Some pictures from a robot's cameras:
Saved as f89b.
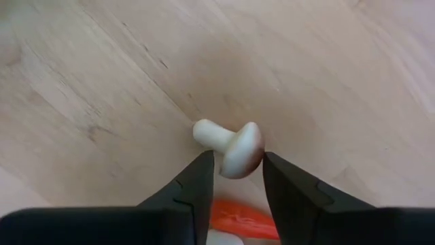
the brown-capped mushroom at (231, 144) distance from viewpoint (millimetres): 113
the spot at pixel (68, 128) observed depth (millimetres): 116
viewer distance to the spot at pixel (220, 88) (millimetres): 112
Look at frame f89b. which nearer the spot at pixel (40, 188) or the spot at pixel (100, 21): spot at pixel (100, 21)
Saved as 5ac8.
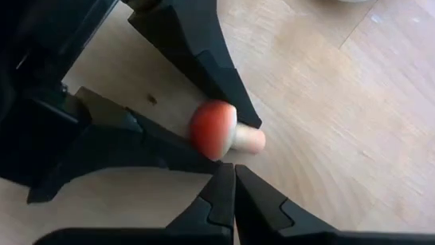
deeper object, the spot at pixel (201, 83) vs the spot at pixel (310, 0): spot at pixel (310, 0)
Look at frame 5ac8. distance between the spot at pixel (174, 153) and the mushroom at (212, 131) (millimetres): 19
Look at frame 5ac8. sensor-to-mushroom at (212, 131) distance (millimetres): 110
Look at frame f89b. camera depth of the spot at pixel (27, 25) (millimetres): 103
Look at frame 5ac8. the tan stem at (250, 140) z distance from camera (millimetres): 123
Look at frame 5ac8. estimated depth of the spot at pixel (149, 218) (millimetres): 127
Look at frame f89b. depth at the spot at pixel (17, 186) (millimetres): 123
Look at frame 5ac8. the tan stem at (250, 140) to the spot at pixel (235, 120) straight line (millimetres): 15
